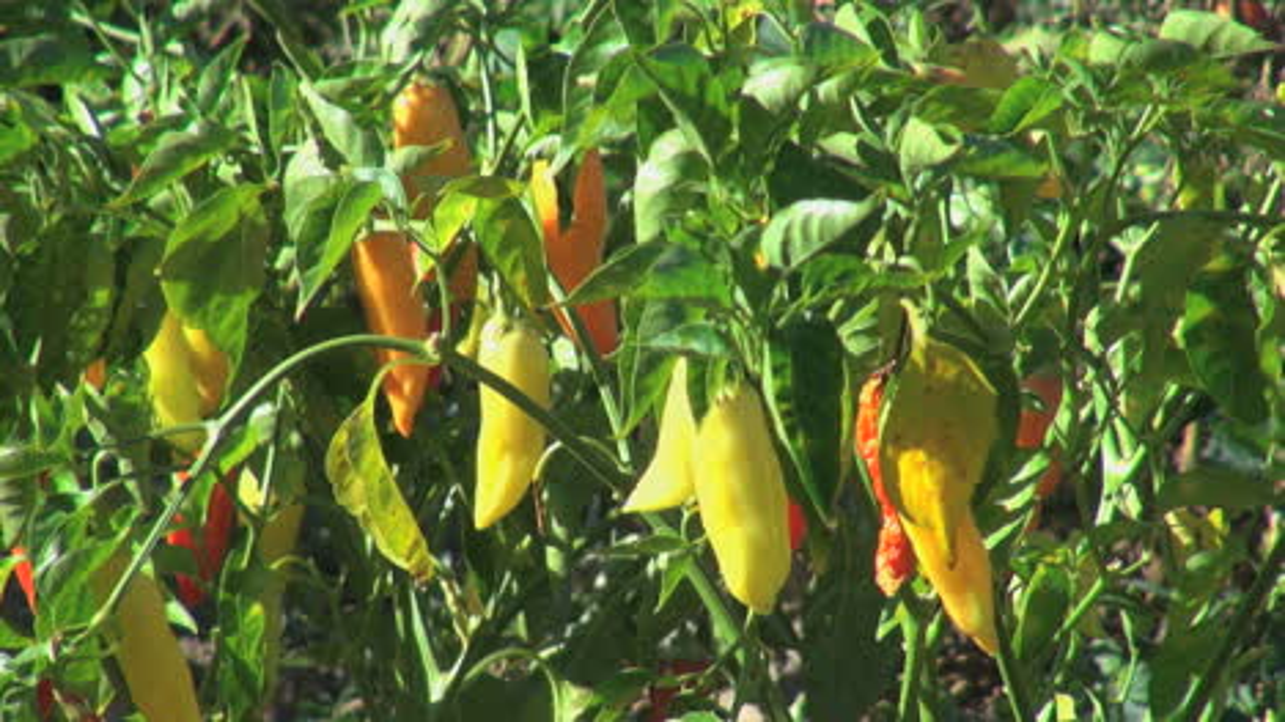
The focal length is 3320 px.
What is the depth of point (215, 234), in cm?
107.5
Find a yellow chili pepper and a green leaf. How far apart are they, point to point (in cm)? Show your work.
Yellow chili pepper: at (943, 473), depth ≈ 97.0 cm
Green leaf: at (808, 404), depth ≈ 96.5 cm
Gap in the image plane ≈ 4.4 cm
Depth gap = 97.0 - 96.5 = 0.5 cm
Distance = sqrt(gap in the image plane^2 + depth gap^2) = sqrt(4.4^2 + 0.5^2) = 4.4 cm
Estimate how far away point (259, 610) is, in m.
1.186
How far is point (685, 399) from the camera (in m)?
0.987
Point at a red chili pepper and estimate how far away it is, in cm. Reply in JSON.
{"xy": [888, 511], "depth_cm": 105.3}
